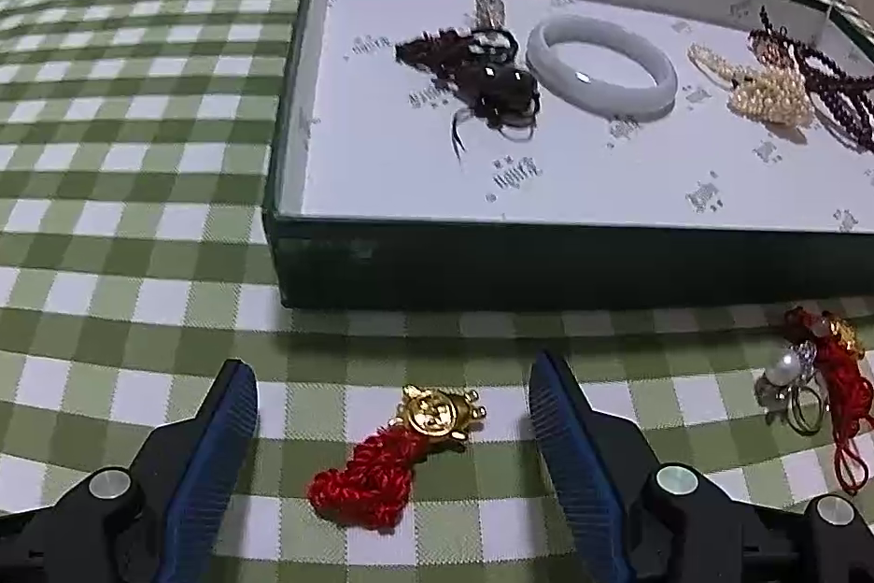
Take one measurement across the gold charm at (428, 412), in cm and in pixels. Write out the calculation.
True size ≈ 2.0 cm
Edge pixels: (397, 410), (484, 417)
Apparent size = √((484 - 397)² + (417 - 410)²) = 87 px
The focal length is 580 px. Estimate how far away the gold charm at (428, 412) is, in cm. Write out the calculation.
Depth = focal length · true size / apparent size = 580 · 2.0 / 87 = 13.3 cm
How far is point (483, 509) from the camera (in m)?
0.12
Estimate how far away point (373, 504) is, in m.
0.11
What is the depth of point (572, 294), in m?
0.14
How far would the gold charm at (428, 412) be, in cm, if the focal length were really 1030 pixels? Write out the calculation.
Depth = focal length · true size / apparent size = 1030 · 2.0 / 87 = 23.7 cm
